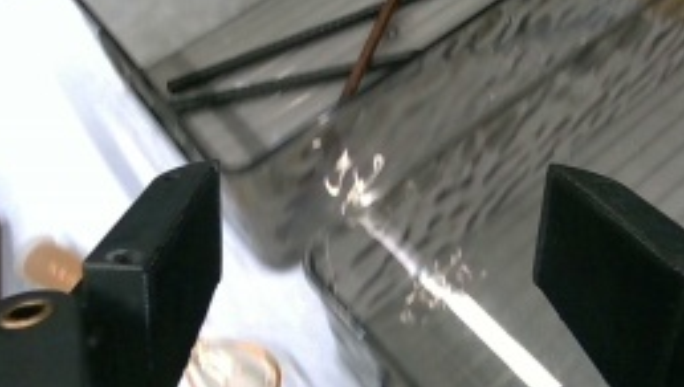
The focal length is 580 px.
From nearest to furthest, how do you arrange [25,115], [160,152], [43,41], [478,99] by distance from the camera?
1. [478,99]
2. [160,152]
3. [25,115]
4. [43,41]

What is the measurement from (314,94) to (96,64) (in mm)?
131

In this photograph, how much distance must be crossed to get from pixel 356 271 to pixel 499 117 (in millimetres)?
67

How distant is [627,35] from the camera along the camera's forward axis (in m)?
0.20

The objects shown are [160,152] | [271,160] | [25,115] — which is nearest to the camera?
[271,160]

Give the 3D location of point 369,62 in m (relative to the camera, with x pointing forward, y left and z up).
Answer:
(0.294, -0.014, 0.068)

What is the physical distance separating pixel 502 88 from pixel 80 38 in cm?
24.3

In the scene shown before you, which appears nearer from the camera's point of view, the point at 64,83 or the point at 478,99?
the point at 478,99

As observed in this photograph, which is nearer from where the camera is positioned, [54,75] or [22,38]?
[54,75]

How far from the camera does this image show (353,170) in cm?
21.8

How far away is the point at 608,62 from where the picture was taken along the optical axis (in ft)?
0.69

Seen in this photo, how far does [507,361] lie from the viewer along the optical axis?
0.21 m

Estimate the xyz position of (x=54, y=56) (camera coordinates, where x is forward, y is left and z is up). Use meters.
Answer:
(0.326, 0.168, 0.080)

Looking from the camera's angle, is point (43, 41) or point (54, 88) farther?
point (43, 41)

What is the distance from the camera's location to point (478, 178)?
0.21m

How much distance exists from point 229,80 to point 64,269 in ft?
0.41

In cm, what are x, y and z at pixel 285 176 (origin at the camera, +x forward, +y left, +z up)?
(19.0, 1.9, 0.6)

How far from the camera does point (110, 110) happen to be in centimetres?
29.9

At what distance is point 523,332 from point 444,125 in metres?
0.09

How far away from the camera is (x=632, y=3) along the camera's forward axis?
0.29 m

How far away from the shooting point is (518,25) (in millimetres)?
224

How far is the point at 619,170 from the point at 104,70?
26.7 cm

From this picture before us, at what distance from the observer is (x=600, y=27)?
0.927ft
